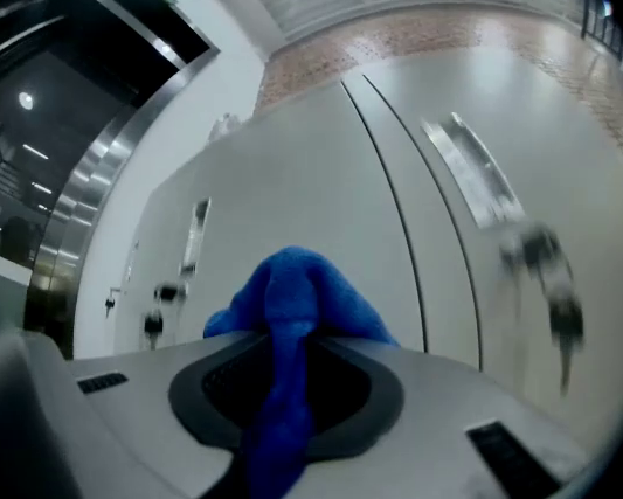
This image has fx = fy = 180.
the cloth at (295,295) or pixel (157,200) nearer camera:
The cloth at (295,295).
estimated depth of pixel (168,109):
46.8 centimeters.
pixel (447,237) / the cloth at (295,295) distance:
9.5 centimeters.
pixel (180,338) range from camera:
15.1 centimeters.
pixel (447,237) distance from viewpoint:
9.4 centimeters.
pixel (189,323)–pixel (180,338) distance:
2.6 centimeters.
